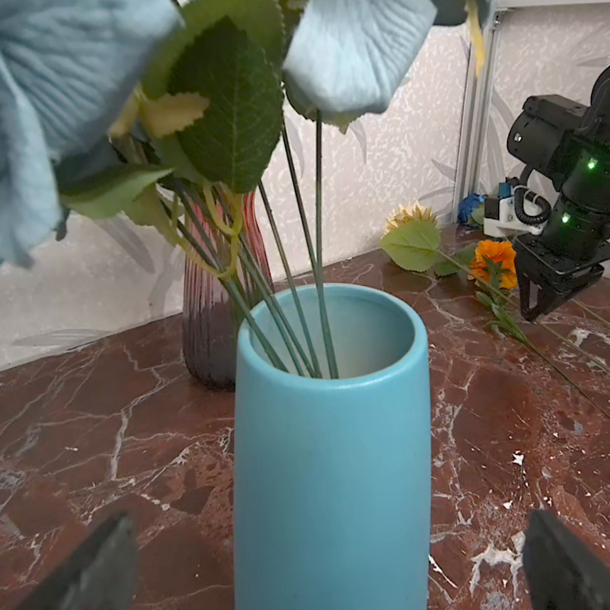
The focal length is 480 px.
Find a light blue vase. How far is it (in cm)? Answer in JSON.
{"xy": [333, 441], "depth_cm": 15.1}
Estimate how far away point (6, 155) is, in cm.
7.9
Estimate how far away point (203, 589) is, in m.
0.312
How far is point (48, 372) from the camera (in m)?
0.507
